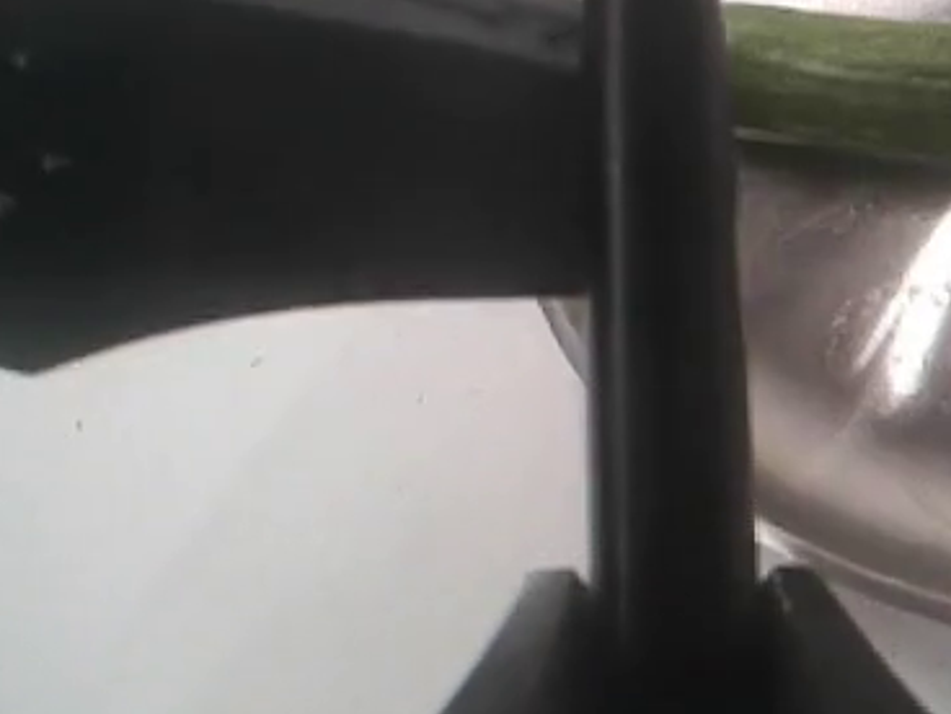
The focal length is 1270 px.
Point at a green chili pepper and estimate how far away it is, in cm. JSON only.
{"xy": [916, 89], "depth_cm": 21.5}
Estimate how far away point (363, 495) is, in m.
0.274
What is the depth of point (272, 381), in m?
0.300
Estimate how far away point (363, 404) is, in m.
0.284
